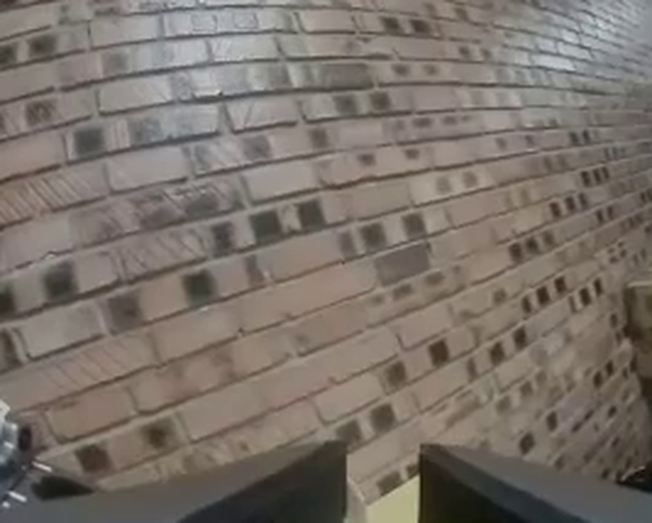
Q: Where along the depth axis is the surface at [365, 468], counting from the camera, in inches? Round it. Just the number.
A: 23
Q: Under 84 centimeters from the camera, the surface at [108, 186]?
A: yes
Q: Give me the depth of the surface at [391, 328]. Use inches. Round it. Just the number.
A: 25
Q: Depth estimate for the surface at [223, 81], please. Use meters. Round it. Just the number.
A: 0.57
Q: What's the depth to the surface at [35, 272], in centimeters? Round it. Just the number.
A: 45
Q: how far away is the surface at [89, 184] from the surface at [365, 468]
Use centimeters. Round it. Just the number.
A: 62
